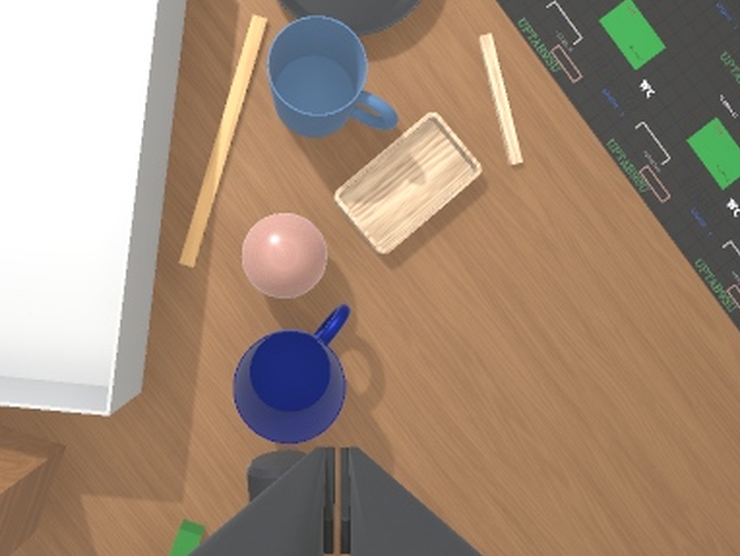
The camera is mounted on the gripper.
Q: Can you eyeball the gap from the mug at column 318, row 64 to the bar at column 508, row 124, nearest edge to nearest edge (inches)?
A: 3.9
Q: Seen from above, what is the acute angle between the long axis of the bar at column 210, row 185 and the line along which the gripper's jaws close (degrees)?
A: 74
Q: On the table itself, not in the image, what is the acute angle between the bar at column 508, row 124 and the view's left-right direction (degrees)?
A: 76
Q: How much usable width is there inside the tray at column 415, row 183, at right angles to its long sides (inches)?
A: 2.4
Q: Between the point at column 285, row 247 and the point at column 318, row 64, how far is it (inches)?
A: 6.7
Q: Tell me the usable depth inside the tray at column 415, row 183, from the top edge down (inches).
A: 0.4
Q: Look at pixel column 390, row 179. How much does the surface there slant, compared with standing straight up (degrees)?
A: 90
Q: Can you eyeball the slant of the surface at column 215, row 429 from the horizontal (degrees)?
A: 0
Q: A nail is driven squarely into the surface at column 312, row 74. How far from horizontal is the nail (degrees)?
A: 90
